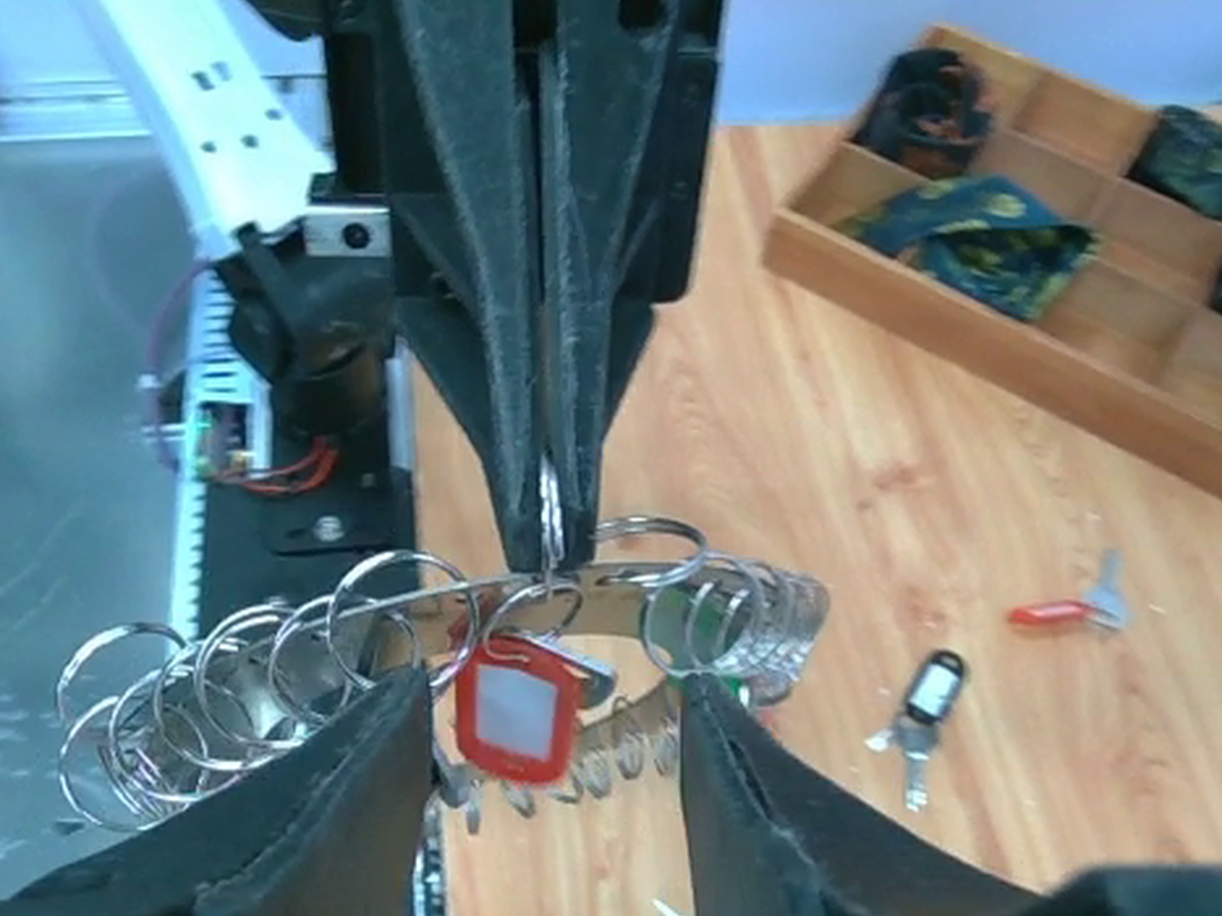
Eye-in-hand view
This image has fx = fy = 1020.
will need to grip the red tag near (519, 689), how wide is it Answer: 19 mm.
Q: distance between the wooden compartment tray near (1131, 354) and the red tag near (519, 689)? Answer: 639 mm.
